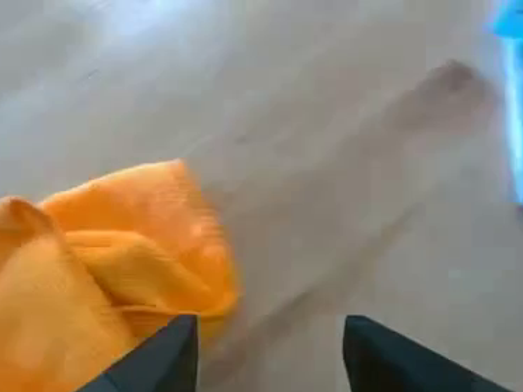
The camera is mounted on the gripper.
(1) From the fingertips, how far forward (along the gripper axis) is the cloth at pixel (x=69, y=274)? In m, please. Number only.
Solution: 0.05
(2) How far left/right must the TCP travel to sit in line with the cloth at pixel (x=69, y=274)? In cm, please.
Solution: left 7
